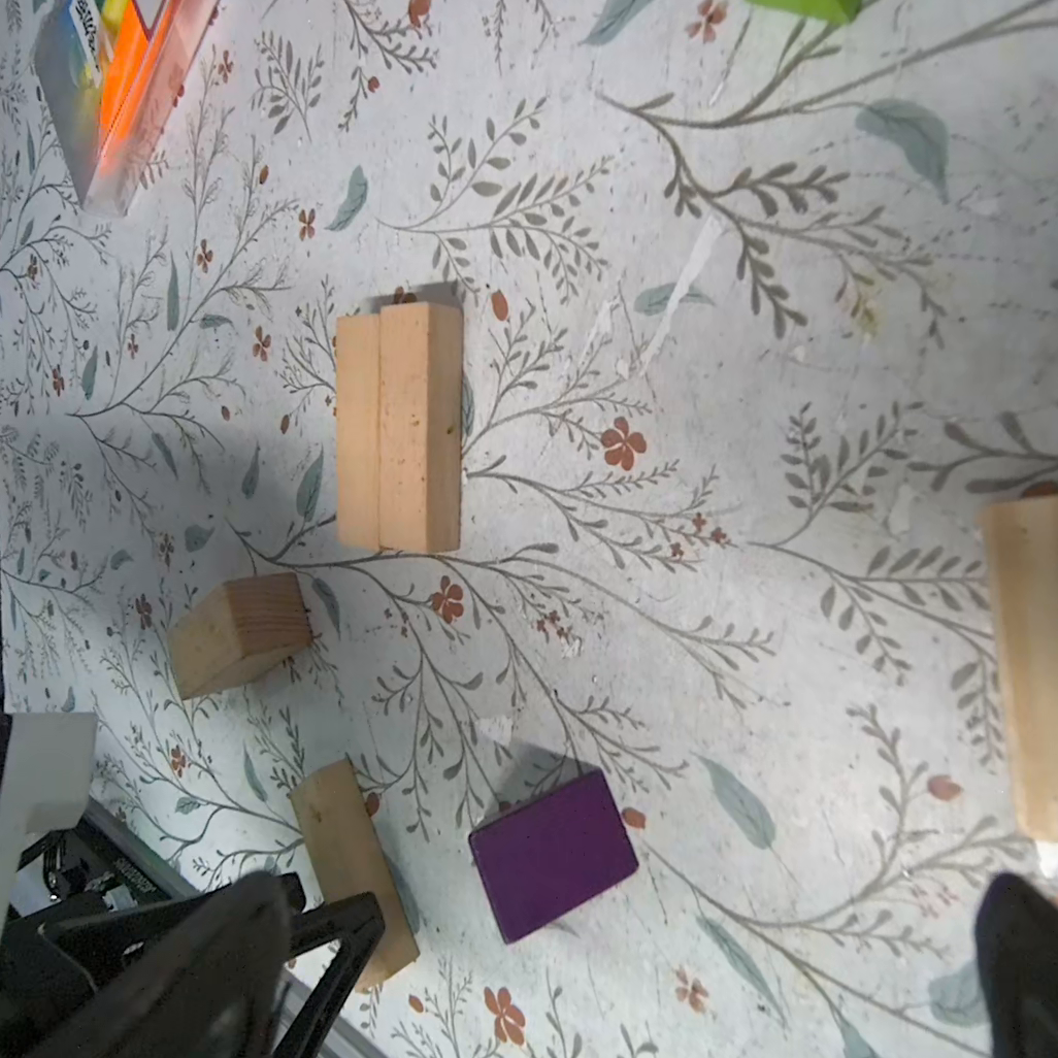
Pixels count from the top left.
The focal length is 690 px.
Planning a pinch grasp: is the purple block seen at (x=555, y=850) narrower than the 2cm finger gap? -> No.
